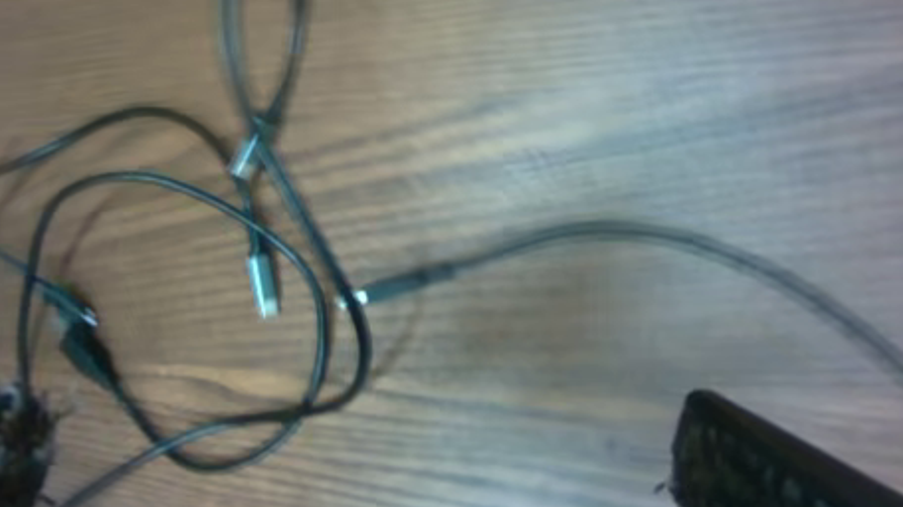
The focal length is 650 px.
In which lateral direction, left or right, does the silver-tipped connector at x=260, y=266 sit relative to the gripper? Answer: left
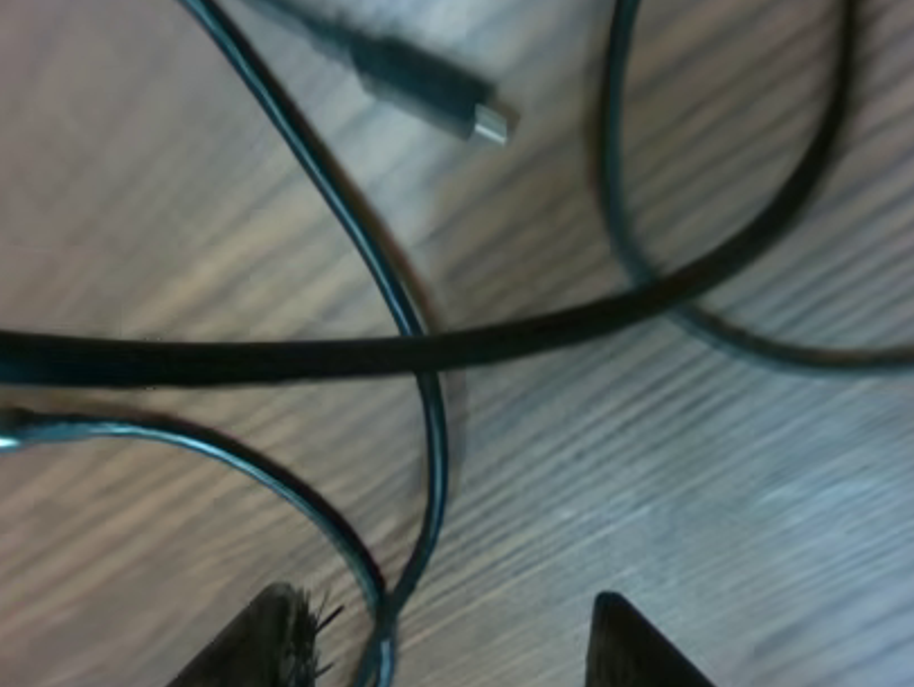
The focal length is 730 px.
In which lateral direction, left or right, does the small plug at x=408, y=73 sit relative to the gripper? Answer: left
